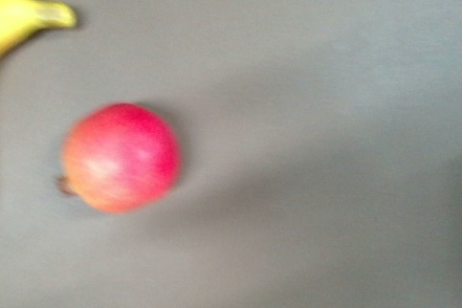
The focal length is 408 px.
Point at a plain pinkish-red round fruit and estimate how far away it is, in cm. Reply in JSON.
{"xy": [119, 157], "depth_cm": 24.9}
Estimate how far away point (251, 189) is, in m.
0.321
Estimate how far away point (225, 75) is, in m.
0.311
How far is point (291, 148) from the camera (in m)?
0.316
